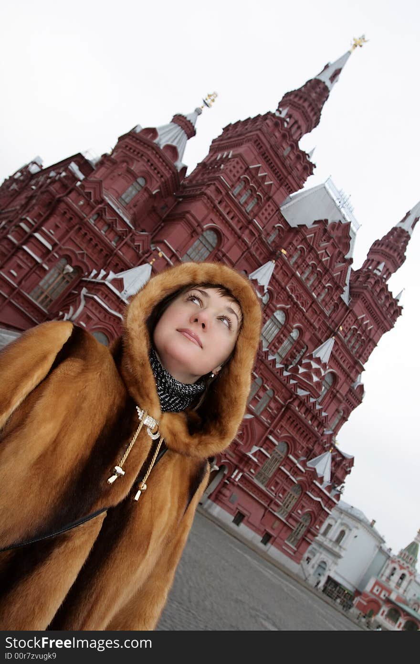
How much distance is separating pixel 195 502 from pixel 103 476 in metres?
0.75

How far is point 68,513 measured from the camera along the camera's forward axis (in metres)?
1.74

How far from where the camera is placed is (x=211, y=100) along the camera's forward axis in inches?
1009

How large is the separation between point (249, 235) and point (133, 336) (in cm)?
2087

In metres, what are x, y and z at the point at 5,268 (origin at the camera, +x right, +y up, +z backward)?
(-7.79, 2.41, -16.94)

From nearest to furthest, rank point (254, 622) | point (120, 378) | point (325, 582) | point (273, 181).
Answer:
point (120, 378)
point (254, 622)
point (273, 181)
point (325, 582)

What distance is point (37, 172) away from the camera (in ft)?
93.2

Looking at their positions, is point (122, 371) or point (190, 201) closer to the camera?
point (122, 371)

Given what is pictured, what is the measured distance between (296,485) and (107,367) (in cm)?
2314

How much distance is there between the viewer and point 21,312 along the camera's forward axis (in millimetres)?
16953

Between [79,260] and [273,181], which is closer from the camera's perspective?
[79,260]

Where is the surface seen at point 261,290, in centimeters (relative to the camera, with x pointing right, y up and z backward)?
(254, 205, -2184)

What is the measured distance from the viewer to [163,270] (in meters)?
2.50

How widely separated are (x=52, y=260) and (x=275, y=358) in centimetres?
1161

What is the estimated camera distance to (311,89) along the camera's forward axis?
89.4 feet

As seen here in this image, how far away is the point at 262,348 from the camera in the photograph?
73.5ft

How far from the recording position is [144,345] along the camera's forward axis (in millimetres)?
2090

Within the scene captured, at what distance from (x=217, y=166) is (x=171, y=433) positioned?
21991mm

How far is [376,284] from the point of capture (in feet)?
92.1

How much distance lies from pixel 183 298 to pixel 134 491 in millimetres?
1017

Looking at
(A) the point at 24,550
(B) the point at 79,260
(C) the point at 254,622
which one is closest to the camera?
(A) the point at 24,550

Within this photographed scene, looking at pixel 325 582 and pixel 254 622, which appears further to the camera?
pixel 325 582

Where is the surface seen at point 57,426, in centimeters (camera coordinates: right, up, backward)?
(-61, -38, -178)
